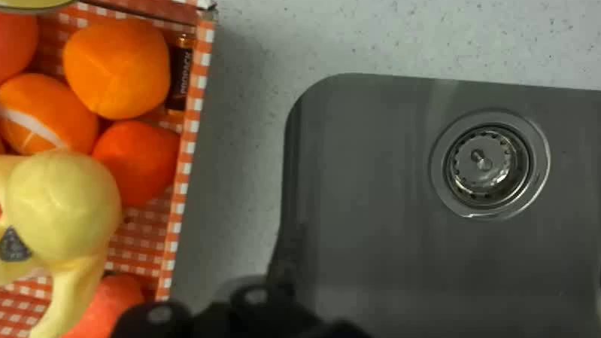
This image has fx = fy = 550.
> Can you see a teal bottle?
nope
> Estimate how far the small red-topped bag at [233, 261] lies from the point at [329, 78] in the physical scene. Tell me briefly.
I can't tell, because I don't see any small red-topped bag.
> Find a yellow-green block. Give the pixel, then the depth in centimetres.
I don't see the yellow-green block anywhere in the frame.
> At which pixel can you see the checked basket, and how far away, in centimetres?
[179, 199], 27 centimetres
